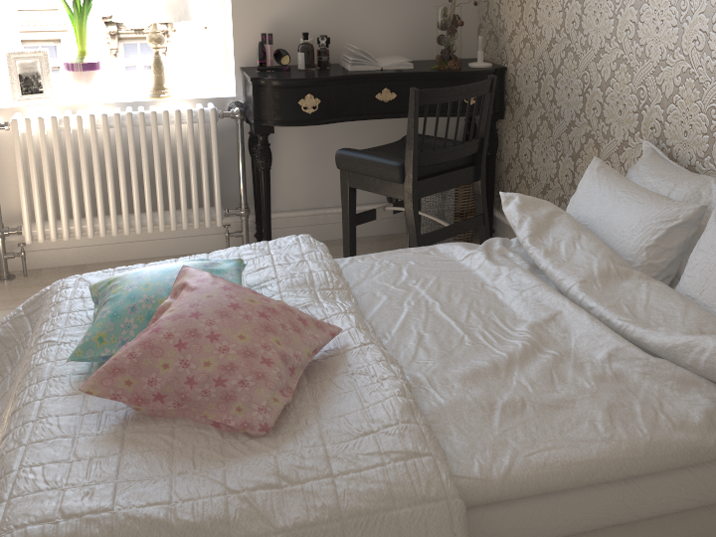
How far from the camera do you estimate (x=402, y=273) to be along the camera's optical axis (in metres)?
2.32

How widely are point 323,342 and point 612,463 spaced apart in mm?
586

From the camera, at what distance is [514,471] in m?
1.47

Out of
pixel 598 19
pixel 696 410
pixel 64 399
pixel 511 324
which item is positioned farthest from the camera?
pixel 598 19

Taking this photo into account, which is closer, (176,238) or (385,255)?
(385,255)

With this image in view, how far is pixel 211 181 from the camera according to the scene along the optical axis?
391 centimetres

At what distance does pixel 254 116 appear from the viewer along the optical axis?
3.51 metres

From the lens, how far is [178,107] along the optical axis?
3650 mm

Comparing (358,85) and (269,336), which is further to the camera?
(358,85)

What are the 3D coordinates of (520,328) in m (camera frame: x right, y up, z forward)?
(0.36, -0.13, 1.96)

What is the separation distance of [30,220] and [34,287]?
10.8 inches

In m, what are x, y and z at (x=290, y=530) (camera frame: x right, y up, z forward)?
(-0.10, -0.38, 1.33)

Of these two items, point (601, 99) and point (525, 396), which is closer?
point (525, 396)

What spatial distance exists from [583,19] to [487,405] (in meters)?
1.86

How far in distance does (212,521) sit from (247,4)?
110 inches

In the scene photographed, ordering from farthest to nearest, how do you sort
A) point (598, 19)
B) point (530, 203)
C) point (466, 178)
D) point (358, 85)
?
point (358, 85) > point (466, 178) > point (598, 19) > point (530, 203)

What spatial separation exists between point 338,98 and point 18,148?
50.1 inches

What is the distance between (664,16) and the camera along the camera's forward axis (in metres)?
2.53

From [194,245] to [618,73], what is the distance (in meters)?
2.04

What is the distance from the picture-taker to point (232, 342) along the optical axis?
1.60 metres

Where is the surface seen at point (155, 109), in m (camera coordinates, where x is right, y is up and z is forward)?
(-0.83, 0.65, 3.62)

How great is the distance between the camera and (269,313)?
1.69m

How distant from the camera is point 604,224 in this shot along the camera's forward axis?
2.35 meters
